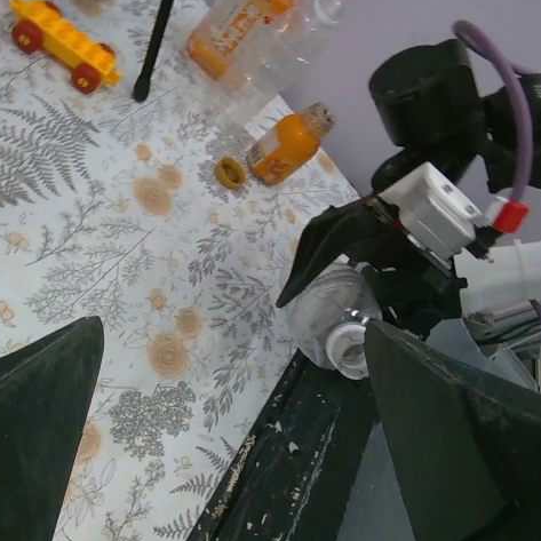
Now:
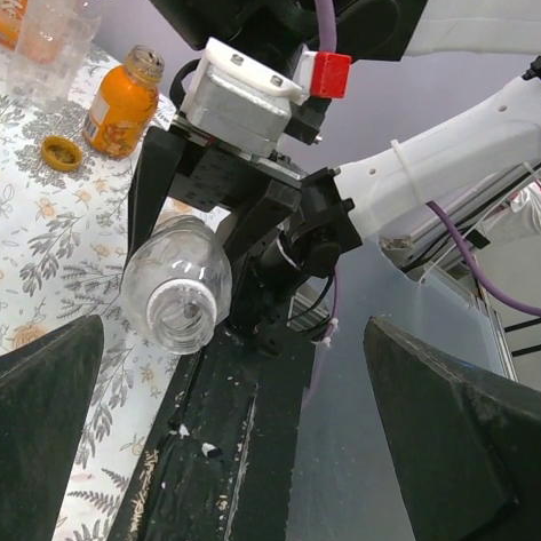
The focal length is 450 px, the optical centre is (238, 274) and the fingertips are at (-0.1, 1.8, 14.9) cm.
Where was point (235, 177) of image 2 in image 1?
[395, 249]
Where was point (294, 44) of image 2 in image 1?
[471, 158]
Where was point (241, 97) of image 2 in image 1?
[446, 219]
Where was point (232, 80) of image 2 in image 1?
[441, 204]
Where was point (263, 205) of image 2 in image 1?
[417, 282]
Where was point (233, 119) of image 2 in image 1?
[434, 231]
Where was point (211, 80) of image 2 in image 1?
[428, 201]
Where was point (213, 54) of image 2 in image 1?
[432, 180]
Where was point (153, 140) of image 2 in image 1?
[356, 216]
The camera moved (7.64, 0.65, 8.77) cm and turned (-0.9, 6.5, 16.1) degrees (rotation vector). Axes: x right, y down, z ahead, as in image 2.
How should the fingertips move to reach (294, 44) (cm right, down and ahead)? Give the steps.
Match in image 1: (471, 158)
Lens distortion: small
Corrected for the turn = (471, 158) rotated by (0.9, -6.5, -16.1) degrees = (372, 105)
Parallax in x = 372 - 294 = 78 px
Pixels from centre = 372 - 238 = 134 px
Depth = (focal length · move right - pixels from centre · move ahead) / parallax = (450 · 7.64 - 134 · 8.77) / 78 = (3438 - 1175.18) / 78 = 2262.82 / 78 = 29.0 cm
Right of the camera ≈ 3.7 cm
Down from the camera ≈ -15.0 cm
Offset = (right, down, depth) - fingertips = (3.7, -15.0, 29.0) - (-0.1, 1.8, 14.9) = (3.8, -16.8, 14.1) cm
Would the fingertips close on that exact spot? no
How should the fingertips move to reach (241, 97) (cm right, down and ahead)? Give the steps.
Match in image 1: (446, 219)
Lens distortion: small
Corrected for the turn = (446, 219) rotated by (0.9, -6.5, -16.1) degrees = (365, 168)
Parallax in x = 365 - 241 = 124 px
Pixels from centre = 365 - 238 = 127 px
Depth = (focal length · move right - pixels from centre · move ahead) / parallax = (450 · 7.64 - 127 · 8.77) / 124 = (3438 - 1113.79) / 124 = 2324.21 / 124 = 18.7 cm
Right of the camera = (x - centre x) · depth / focal length = (241 - 238) · 18.7 / 450 = 0.1 cm
Down from the camera = (y - centre y) · depth / focal length = (97 - 274) · 18.7 / 450 = -7.4 cm
Offset = (right, down, depth) - fingertips = (0.1, -7.4, 18.7) - (-0.1, 1.8, 14.9) = (0.2, -9.2, 3.8) cm
Would the fingertips close on that exact spot? no
